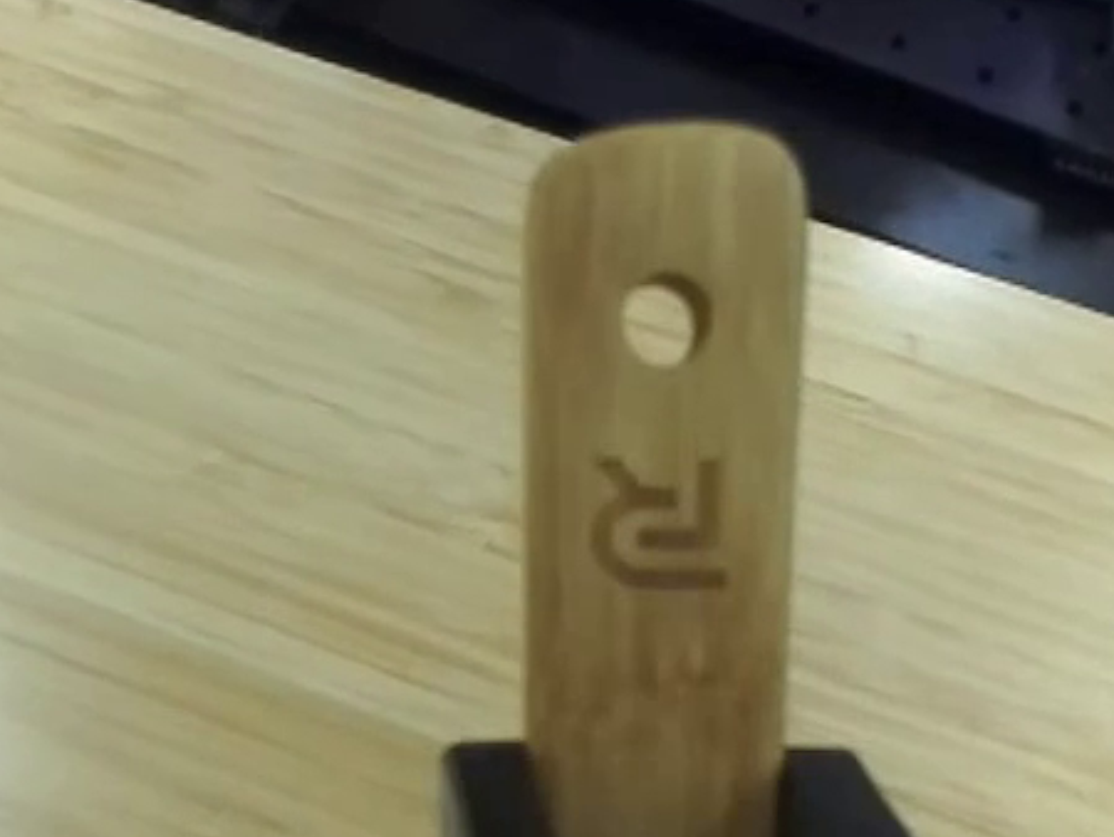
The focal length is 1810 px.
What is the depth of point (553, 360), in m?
0.154
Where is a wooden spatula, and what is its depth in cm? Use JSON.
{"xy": [667, 204], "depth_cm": 15.1}
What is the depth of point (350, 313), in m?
0.393
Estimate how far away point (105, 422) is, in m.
0.377
